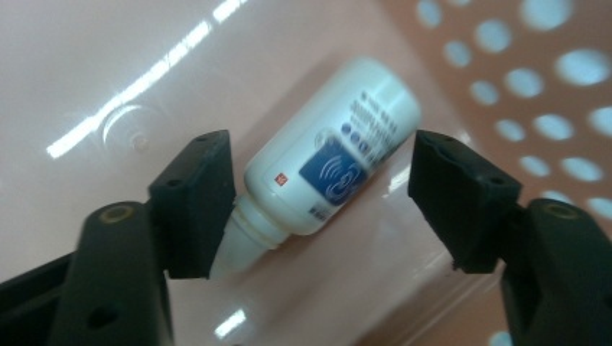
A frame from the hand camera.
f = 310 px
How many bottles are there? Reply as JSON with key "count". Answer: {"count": 1}
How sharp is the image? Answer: Slightly blurry, with soft focus.
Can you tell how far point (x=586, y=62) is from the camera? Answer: 2.6 inches
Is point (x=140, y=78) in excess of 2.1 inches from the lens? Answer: Yes
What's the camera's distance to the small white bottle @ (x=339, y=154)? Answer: 3.7 inches
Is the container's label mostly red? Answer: No, the label is mainly white and blue.
